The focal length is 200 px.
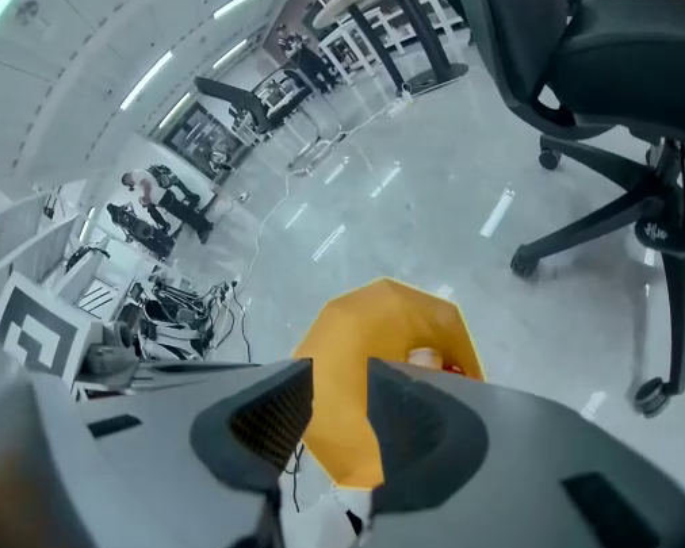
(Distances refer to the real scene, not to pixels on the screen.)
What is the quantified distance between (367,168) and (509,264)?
30.30 inches

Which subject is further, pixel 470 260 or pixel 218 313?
pixel 218 313

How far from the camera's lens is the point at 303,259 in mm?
867

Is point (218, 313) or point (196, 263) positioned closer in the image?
point (218, 313)

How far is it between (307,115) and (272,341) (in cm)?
181.9

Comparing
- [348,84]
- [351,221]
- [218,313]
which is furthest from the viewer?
[348,84]

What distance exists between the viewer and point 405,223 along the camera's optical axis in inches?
24.73

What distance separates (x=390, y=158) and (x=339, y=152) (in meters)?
0.53

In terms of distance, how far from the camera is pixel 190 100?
3.23 meters

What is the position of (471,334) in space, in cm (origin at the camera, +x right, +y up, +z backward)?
(27.8, -13.5, -39.0)

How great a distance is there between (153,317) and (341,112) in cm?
241.9

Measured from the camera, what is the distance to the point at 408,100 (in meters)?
0.99

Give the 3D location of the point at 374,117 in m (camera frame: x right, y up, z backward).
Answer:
(0.229, 1.097, -1.178)

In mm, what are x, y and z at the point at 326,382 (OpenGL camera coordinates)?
(-25, -176, -309)

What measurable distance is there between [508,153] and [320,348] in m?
0.79

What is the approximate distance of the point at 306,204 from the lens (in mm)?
1102

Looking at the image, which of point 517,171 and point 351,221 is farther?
point 351,221

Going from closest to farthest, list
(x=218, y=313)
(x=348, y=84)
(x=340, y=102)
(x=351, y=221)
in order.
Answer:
(x=351, y=221), (x=218, y=313), (x=340, y=102), (x=348, y=84)

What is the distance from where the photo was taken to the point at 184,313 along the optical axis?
1.13 meters

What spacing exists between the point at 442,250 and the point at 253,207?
5.824 ft

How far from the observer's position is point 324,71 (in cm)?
288.1

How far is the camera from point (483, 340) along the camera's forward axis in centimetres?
36.9

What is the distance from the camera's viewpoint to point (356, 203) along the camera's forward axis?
2.721 feet
